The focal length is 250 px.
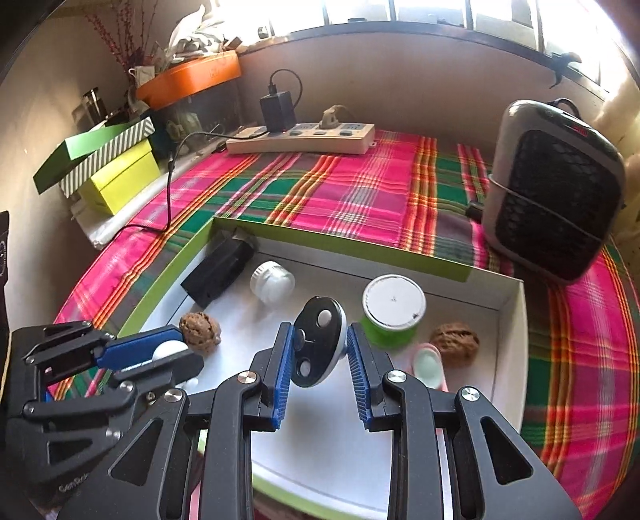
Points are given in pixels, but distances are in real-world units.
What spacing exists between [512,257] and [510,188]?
0.06 meters

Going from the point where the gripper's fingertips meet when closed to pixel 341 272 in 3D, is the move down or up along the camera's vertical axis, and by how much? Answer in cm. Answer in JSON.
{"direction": "up", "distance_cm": 3.3}

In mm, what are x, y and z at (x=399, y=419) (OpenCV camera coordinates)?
(25, 48, 64)

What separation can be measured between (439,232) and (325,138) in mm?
216

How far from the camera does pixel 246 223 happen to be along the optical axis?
18.5cm

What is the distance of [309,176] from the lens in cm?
28.8

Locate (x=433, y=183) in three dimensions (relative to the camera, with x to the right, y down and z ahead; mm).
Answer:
(135, -99, 253)

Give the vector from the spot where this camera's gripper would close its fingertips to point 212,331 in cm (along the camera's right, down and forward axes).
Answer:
(-6.8, 0.3, 1.3)

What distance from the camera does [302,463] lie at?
0.334ft

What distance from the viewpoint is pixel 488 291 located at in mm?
132

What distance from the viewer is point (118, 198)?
34.8cm

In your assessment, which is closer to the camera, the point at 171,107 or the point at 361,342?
the point at 361,342

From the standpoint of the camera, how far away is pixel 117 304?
0.20 metres

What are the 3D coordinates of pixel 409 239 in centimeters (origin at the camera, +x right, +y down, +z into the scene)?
(7.7, -2.4, 19.7)

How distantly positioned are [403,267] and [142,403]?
16.6 centimetres

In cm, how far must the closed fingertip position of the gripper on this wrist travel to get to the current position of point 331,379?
2.9

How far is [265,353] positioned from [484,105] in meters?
0.48

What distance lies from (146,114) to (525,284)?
0.74 m

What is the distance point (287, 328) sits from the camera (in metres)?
0.11

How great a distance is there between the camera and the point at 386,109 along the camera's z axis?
39.2cm

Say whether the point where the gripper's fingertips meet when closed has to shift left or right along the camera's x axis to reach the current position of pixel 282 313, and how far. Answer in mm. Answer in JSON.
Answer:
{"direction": "left", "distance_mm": 26}

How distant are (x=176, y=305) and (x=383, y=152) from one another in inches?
12.59

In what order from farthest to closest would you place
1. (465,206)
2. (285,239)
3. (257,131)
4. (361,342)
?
(257,131) > (465,206) > (285,239) > (361,342)

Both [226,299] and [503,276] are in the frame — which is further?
[226,299]

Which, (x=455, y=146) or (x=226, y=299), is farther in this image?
(x=455, y=146)

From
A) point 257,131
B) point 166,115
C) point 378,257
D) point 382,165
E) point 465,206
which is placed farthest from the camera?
point 166,115

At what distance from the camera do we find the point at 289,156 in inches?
13.51
